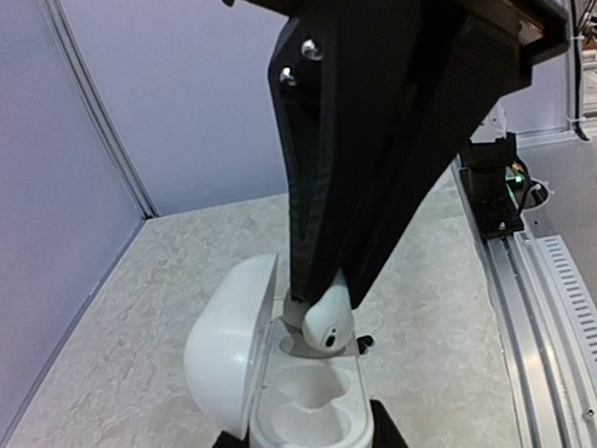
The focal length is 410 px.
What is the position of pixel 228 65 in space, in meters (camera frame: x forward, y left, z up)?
(0.775, 0.142, 0.315)

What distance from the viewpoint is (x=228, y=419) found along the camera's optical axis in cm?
6.9

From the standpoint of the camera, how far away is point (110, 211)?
0.90 metres

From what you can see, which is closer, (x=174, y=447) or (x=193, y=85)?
(x=174, y=447)

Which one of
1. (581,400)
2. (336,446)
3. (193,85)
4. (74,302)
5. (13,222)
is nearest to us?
(336,446)

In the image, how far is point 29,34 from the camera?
2.218 ft

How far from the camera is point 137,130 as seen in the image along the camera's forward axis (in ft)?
2.94

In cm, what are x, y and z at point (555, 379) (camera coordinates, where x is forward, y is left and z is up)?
(35.4, -26.7, -16.6)

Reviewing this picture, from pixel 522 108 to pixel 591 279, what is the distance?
43.4 cm

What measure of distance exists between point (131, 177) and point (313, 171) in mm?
955

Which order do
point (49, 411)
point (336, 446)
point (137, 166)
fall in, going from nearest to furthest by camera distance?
point (336, 446)
point (49, 411)
point (137, 166)

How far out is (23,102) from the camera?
2.177ft

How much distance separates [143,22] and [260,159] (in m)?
0.39

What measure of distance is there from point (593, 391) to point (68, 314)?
0.85 metres

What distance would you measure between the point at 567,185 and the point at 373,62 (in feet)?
2.20

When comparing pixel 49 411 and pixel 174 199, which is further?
pixel 174 199

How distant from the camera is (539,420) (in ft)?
1.07

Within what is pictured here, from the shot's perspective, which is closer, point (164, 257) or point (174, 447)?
point (174, 447)

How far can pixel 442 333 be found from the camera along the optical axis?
460 millimetres

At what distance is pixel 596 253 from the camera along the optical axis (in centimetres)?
46.1

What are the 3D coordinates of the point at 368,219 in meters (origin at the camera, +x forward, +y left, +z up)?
(0.098, -0.017, 0.001)

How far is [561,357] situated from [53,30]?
1.08m

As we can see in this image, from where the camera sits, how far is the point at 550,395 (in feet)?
1.12
